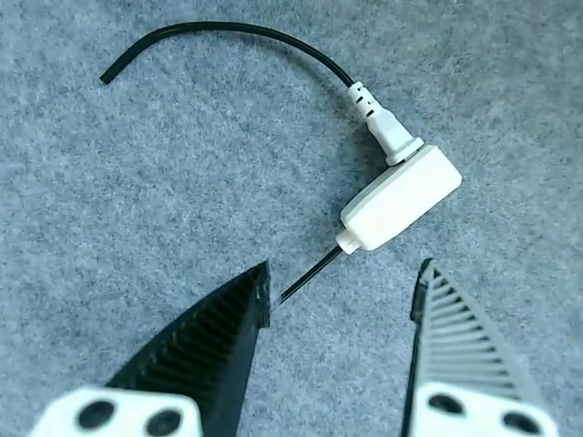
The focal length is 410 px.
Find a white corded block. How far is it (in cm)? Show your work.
Position in the image: (412, 187)
Endpoints: (338, 245), (446, 159)
Size in pixels = √((446 - 338)² + (245 - 159)²) = 138 px
Actual size ≈ 5.7 cm
Distance = focal length · actual size / size in pixels = 410 · 5.7 / 138 = 16.9 cm
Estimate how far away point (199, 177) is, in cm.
19.8
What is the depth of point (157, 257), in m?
0.204
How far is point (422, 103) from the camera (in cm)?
19.1
